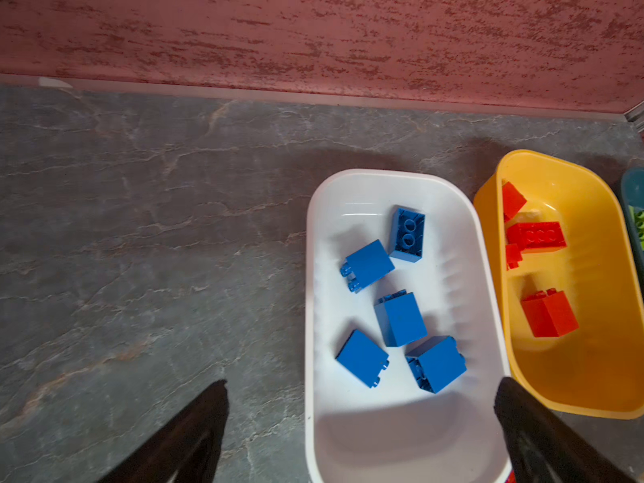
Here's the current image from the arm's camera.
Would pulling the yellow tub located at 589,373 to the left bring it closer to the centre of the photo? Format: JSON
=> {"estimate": "yes"}
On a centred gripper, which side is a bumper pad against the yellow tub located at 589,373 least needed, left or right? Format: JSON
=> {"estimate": "left"}
